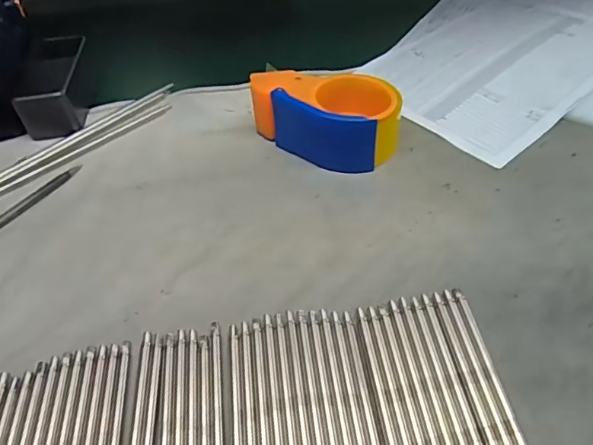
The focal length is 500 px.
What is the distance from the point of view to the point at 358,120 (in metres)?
0.423

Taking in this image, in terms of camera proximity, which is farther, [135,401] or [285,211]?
[285,211]

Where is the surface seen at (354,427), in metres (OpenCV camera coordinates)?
(0.035, 0.122, 0.296)

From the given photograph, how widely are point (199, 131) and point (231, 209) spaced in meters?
0.124

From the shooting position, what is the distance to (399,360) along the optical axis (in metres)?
0.321

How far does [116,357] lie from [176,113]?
0.949ft

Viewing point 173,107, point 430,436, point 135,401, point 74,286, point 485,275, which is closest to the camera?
point 430,436

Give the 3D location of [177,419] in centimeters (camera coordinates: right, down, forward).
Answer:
(-7.3, 12.2, 31.3)

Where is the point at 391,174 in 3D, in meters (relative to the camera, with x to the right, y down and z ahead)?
(0.087, -0.044, 0.451)

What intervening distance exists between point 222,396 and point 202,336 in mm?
49

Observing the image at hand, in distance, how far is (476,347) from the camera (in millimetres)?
320

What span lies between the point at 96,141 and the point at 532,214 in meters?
0.426

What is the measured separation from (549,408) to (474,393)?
46mm

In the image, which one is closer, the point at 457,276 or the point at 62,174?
the point at 457,276

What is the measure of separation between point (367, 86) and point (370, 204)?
118 mm

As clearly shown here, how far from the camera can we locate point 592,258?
360mm

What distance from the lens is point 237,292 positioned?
375mm

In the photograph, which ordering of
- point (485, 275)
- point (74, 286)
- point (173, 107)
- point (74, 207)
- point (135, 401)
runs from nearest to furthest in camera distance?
point (135, 401) → point (485, 275) → point (74, 286) → point (74, 207) → point (173, 107)

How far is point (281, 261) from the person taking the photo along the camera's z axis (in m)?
0.394

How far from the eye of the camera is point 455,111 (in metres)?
0.501

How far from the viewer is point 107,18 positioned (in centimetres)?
69.1

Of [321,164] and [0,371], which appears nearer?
[0,371]

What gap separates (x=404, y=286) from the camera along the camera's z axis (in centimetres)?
36.3
